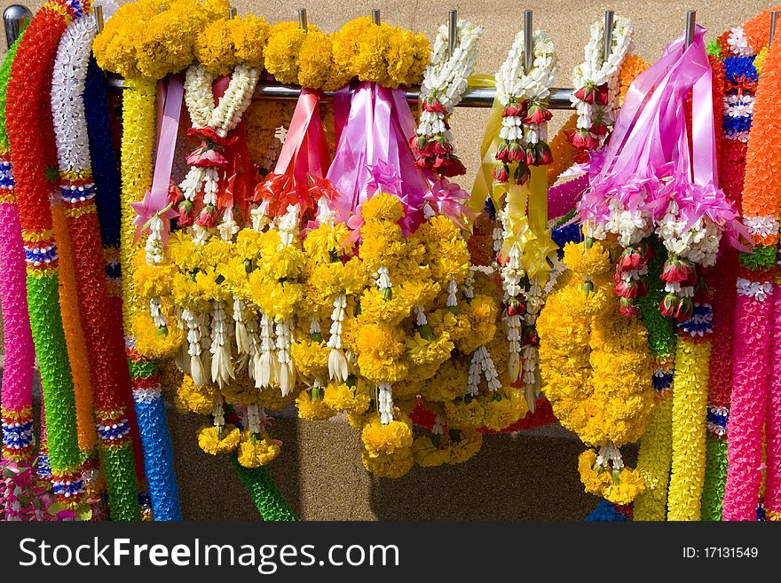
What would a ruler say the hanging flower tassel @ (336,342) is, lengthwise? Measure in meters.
About 0.10 m
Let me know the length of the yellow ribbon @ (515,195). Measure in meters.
About 0.25 m
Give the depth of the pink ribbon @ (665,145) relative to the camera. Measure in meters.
About 1.61 m
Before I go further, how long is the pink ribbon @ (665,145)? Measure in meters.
About 0.22 m
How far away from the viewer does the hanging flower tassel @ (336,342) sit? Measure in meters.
About 1.69 m
